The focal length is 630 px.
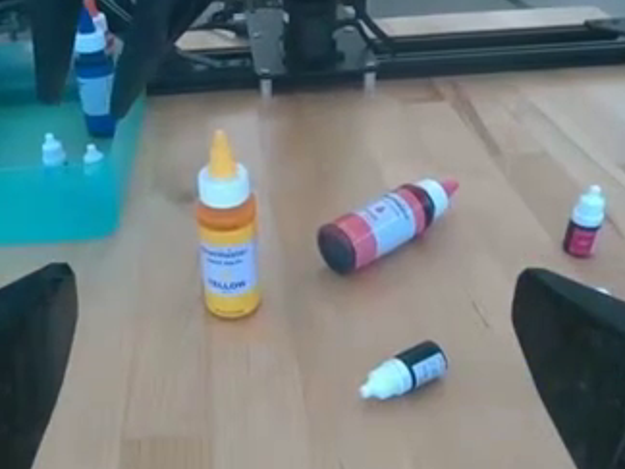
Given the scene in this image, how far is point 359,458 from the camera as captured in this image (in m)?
0.311

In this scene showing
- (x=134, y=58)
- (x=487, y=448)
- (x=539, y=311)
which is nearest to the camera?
(x=539, y=311)

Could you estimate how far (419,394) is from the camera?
34.3 centimetres

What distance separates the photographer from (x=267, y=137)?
566 mm

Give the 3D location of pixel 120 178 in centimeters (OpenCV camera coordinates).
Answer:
(-14.0, -4.1, 44.5)

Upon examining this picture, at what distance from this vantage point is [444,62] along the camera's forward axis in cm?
66.9

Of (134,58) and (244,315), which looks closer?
(134,58)

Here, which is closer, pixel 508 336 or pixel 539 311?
pixel 539 311

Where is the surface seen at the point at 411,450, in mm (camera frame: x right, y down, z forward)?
(47, 104, 316)

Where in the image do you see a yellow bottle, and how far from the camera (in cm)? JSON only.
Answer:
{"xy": [228, 242], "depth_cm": 34.6}

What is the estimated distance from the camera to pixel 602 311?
0.093 meters

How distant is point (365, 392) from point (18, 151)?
1.268ft

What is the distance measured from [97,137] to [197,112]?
10.3 cm

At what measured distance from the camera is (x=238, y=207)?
33.5 centimetres

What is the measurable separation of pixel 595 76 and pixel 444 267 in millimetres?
375

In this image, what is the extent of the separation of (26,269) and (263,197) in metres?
0.182

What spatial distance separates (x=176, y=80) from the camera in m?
0.629

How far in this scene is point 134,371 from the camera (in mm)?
346
